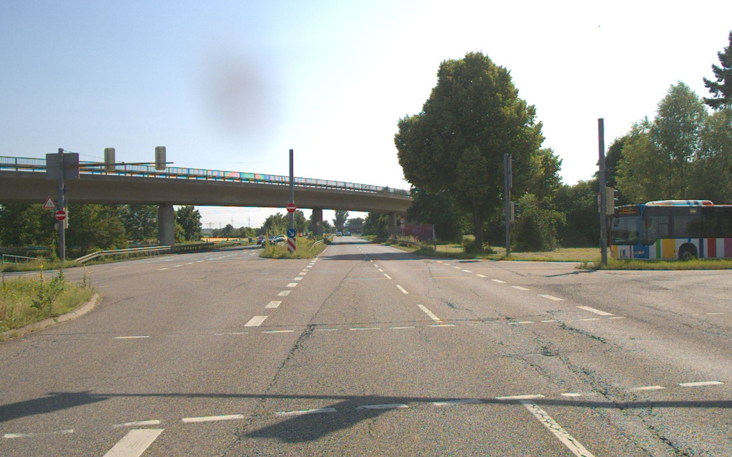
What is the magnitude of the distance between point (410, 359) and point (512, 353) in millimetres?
1446

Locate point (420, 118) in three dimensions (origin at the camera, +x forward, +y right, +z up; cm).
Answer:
(5400, 427, 827)

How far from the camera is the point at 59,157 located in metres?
40.9

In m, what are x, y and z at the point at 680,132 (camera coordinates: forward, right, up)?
(47.94, 21.92, 6.36)

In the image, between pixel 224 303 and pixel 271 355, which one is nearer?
pixel 271 355

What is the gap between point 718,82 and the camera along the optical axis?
6147 centimetres

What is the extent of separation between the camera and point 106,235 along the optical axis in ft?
255

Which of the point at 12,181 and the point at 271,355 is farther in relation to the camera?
the point at 12,181

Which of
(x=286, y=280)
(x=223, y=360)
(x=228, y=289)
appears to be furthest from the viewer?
(x=286, y=280)

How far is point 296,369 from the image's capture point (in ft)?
25.4

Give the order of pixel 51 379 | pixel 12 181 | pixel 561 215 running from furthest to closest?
pixel 561 215 > pixel 12 181 > pixel 51 379

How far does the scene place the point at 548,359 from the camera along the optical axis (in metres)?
8.57

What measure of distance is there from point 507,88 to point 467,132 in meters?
4.38

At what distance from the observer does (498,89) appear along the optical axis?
52.8 m

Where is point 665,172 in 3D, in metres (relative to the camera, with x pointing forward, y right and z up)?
(45.65, 19.91, 3.57)

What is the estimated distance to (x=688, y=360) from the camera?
27.3 ft

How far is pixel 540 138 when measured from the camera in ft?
169

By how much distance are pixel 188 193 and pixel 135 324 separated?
6259cm

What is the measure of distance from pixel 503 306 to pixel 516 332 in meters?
4.00

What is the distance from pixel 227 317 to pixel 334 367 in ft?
17.3

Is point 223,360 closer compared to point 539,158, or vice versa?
point 223,360

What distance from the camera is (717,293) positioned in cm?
1775

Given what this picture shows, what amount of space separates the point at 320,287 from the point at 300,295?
295cm
